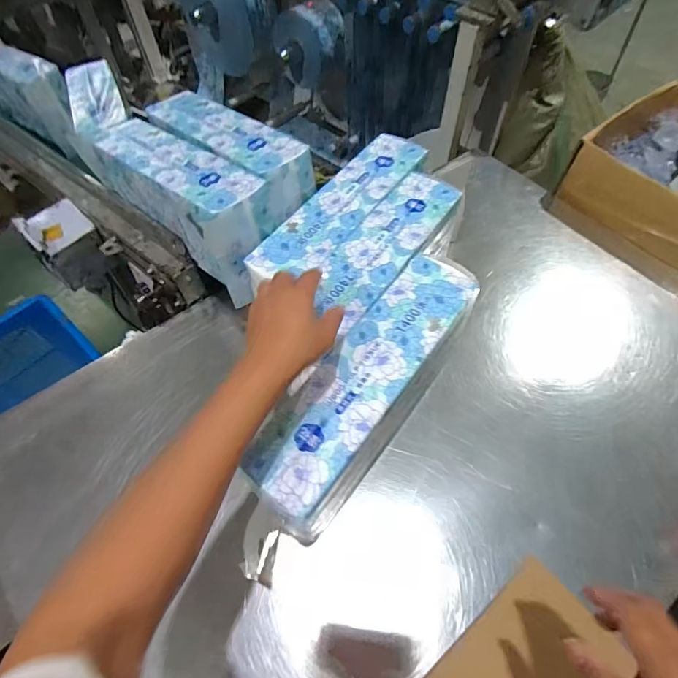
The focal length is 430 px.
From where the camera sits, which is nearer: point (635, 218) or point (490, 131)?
point (635, 218)

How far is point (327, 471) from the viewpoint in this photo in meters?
0.41

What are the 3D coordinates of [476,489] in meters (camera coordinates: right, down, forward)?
(0.177, 0.192, 0.550)

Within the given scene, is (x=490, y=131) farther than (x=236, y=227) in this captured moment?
Yes

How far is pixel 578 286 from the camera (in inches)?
28.71

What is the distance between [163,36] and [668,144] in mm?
2246

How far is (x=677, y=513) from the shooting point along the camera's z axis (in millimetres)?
527

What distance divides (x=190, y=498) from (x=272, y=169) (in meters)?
0.43

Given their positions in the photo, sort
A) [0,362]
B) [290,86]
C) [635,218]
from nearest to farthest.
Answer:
[635,218] → [0,362] → [290,86]

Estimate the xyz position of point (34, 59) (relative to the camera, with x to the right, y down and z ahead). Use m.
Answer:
(-0.639, -0.587, 0.901)

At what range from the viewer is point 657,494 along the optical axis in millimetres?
539

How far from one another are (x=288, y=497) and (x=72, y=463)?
37.3 centimetres

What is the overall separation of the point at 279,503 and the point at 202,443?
0.12m

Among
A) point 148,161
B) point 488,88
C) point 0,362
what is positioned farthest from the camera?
point 488,88

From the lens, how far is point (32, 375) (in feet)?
4.19

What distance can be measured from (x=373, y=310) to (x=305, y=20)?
1.41 meters

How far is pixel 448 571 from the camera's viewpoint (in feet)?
1.69

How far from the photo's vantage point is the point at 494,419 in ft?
2.01

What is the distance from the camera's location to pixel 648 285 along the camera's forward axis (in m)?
0.70

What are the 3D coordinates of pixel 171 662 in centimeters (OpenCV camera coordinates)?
(-17.5, 33.8, 44.9)

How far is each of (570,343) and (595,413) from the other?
127 millimetres

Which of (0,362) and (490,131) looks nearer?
(0,362)

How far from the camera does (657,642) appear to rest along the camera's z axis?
280 mm
